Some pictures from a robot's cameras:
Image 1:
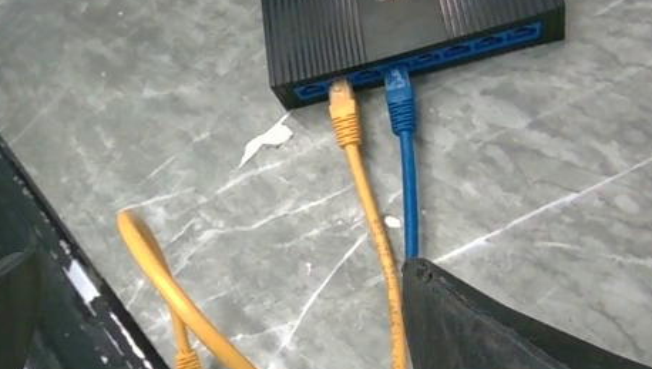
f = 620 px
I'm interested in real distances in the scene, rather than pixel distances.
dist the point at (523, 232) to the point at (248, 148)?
15 centimetres
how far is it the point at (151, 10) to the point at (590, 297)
30 centimetres
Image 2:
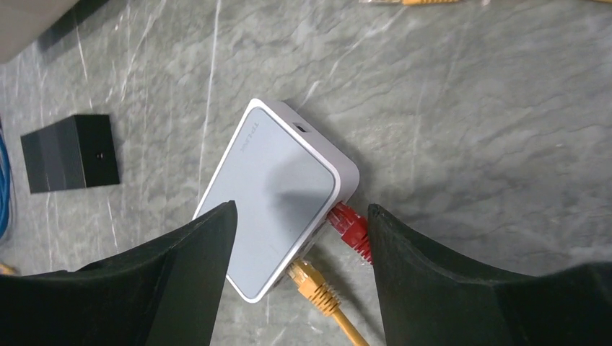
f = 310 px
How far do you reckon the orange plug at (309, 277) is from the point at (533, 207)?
11 centimetres
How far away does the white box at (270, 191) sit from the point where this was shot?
16 centimetres
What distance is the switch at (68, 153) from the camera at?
28 centimetres
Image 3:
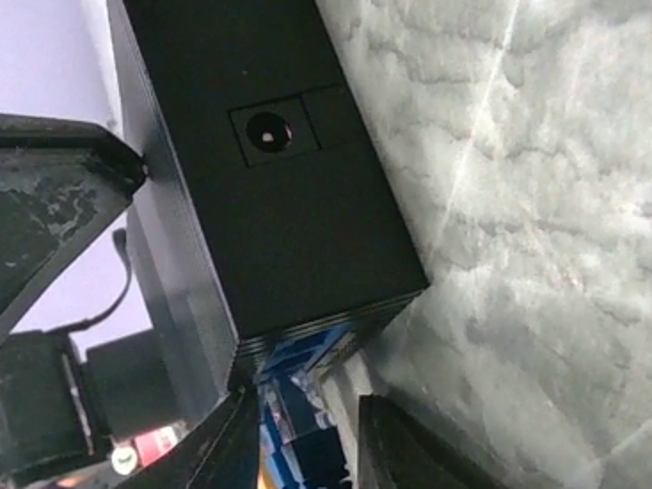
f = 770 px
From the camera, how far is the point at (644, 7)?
6 centimetres
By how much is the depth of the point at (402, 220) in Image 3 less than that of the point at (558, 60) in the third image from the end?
20 centimetres
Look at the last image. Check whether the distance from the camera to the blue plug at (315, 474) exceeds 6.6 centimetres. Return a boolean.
True
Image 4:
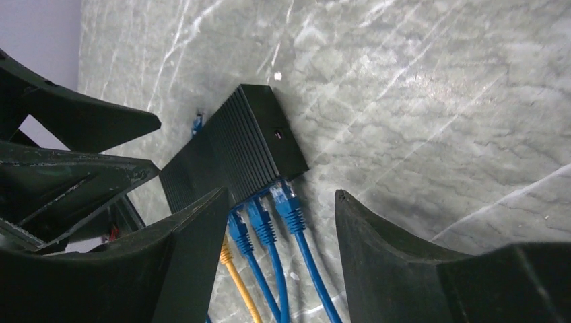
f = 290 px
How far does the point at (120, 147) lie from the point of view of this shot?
43 centimetres
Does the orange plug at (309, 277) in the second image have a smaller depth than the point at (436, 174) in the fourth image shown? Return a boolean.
False
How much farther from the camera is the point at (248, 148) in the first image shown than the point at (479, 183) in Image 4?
21 centimetres
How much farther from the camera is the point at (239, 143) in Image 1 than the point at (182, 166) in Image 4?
10 centimetres
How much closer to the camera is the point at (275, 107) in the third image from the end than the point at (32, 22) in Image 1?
26 centimetres
